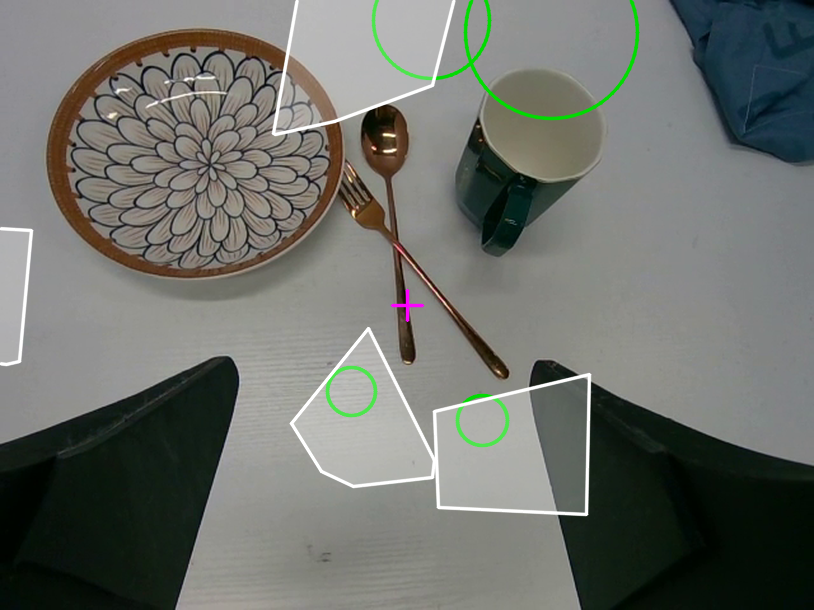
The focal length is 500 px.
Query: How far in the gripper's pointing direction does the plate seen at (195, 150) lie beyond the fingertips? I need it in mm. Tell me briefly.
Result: It's 264 mm.
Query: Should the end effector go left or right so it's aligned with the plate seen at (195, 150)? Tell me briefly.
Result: Confirmed: left.
